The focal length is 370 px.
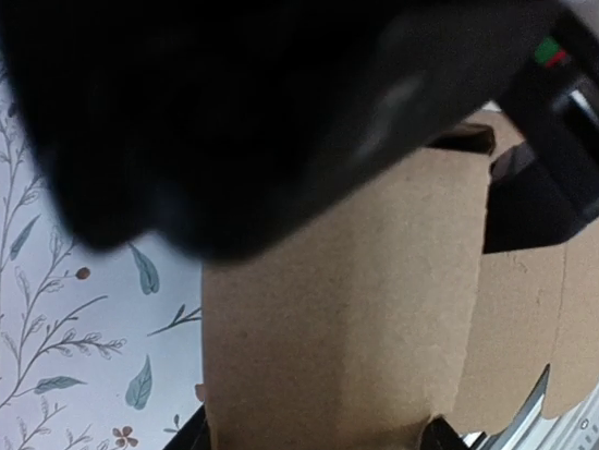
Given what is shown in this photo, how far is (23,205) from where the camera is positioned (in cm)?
15.5

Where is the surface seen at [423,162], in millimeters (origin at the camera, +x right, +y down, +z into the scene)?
(24, -12, 70)

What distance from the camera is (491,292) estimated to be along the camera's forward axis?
0.584ft

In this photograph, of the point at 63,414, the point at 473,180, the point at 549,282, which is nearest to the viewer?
the point at 473,180

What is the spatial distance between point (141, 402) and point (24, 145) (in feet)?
0.48

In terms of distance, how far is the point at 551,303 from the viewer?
0.595 ft

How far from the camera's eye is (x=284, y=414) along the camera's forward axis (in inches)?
2.86

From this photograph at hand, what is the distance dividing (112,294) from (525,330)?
0.736ft

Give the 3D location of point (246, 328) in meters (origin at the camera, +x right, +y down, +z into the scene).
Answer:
(-0.011, 0.021, 0.073)

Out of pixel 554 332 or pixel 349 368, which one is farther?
pixel 554 332

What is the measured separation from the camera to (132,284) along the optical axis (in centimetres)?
16.7

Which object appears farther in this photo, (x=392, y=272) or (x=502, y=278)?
(x=502, y=278)

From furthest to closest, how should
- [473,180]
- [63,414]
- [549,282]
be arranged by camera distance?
[549,282]
[63,414]
[473,180]

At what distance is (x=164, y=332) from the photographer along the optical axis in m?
0.17

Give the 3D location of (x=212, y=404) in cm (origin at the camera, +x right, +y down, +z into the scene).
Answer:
(-1.9, 3.9, 7.4)

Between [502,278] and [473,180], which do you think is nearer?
[473,180]

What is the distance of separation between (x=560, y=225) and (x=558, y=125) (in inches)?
0.87

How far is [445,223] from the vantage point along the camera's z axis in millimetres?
70

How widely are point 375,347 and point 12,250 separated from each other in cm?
18.5

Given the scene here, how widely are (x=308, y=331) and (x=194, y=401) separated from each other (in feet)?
0.44

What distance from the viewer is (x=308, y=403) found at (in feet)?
0.24

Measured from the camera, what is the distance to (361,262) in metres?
0.07

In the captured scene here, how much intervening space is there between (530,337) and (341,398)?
171 mm
